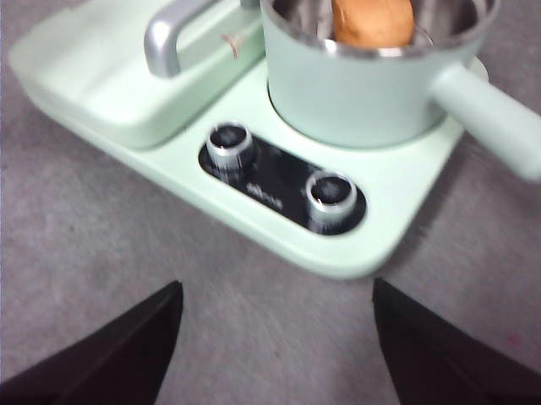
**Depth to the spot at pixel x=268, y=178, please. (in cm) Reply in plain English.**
The camera sees the spot at pixel x=268, y=178 at a depth of 27.3 cm.

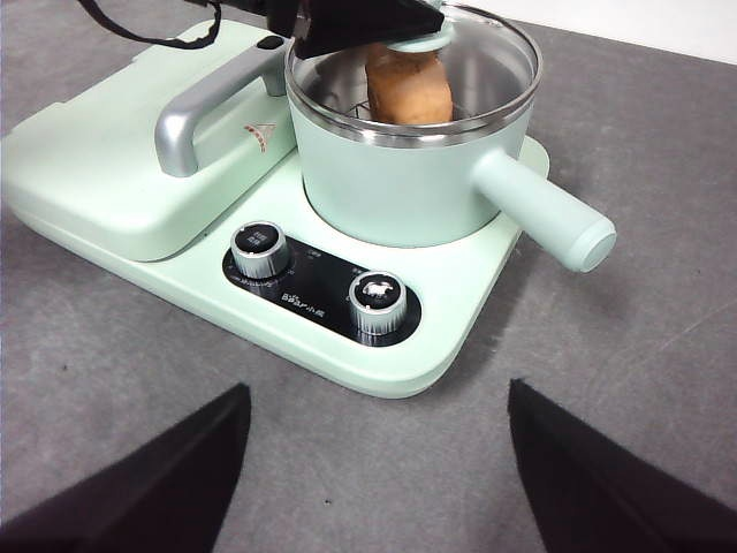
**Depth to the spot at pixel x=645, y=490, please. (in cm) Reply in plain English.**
The camera sees the spot at pixel x=645, y=490 at a depth of 7.6 cm.

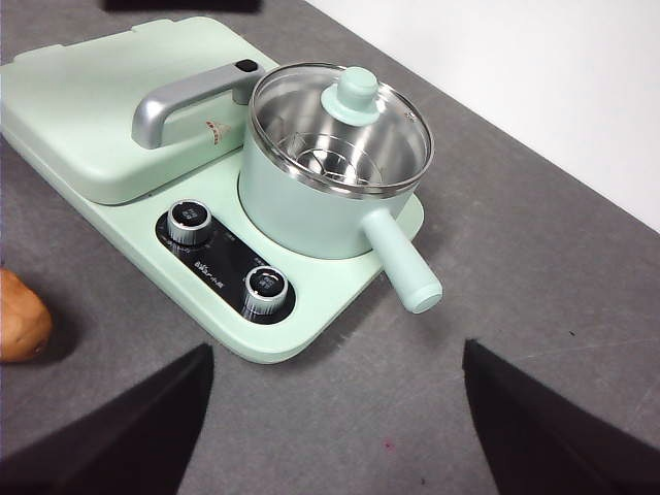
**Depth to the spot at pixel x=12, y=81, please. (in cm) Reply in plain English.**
The camera sees the spot at pixel x=12, y=81 at a depth of 38.3 cm.

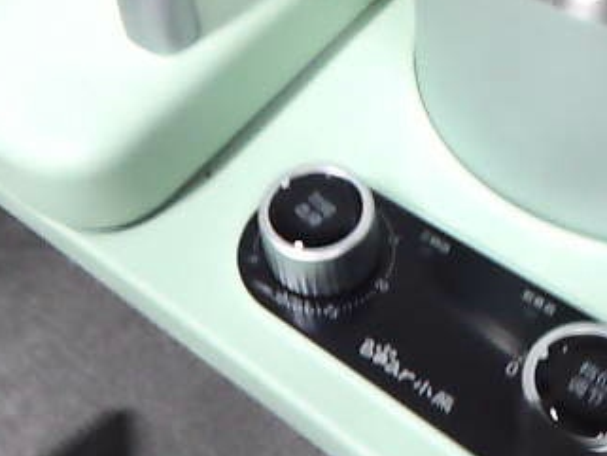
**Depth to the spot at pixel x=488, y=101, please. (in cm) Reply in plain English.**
The camera sees the spot at pixel x=488, y=101 at a depth of 22.9 cm.

